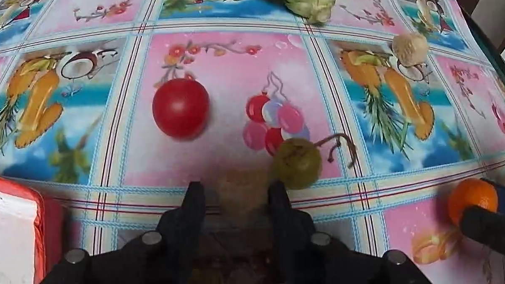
If I put my fingers on the left side of the red tomato near (182,100), from the camera's view, are they between the red tomato near (182,100) and the green fruit near (298,164)? Return JSON. -> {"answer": "no"}
On a slide of this picture viewed from its printed side, which way from the red tomato near (182,100) is the green fruit near (298,164), right or left? Return JSON. -> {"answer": "right"}
If rows were numbered upward starting from the bottom edge, which of the red tomato near (182,100) or the green fruit near (298,164) would be in a higher-numbered row? Return JSON. -> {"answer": "the red tomato"}
